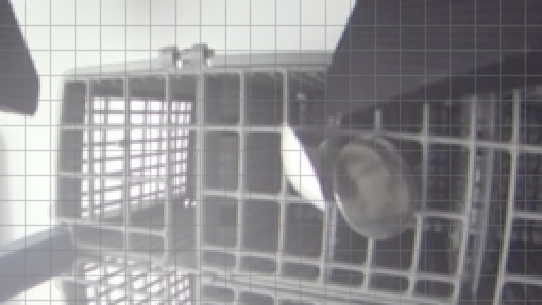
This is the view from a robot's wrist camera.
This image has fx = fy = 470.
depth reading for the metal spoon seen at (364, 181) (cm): 12
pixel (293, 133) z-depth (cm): 13
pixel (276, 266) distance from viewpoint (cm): 15
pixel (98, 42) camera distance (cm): 31
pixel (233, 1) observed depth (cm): 28
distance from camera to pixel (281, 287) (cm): 15
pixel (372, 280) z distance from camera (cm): 15
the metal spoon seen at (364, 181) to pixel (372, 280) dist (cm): 5
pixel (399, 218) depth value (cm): 12
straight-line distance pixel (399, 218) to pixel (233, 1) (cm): 20
